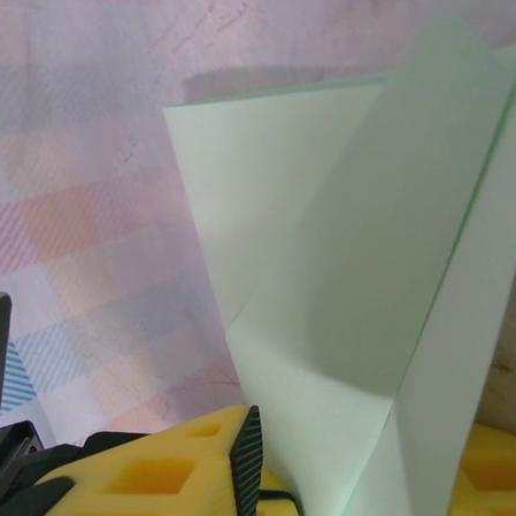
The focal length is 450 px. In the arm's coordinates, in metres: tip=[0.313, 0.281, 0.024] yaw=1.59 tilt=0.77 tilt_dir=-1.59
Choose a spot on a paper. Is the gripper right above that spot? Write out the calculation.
Paper: at (372, 164)
Going straight down, the gripper lands at: (353, 405)
Error right in the image ≈ 0.004 m
Error up in the image ≈ 0.054 m
Image right, in the arm's axes = (cos(yaw), sin(yaw)) = (cos(1.59), sin(1.59)) = (-0.019, 1.000)
Image up, in the arm's axes = (-sin(yaw), cos(yaw)) = (-1.000, -0.019)
Move = error right × image right + error up × image up = 0.004 × (-0.019, 1.000) + 0.054 × (-1.000, -0.019) = (-0.054, 0.003) m
Goal = tip + move = (0.313, 0.281) + (-0.054, 0.003) = (0.259, 0.284) m
Length of the move = √((-0.054)² + 0.003²) = 0.054 m
Lined up (within 0.02 m)? 0.054 ≥ 0.02, so no
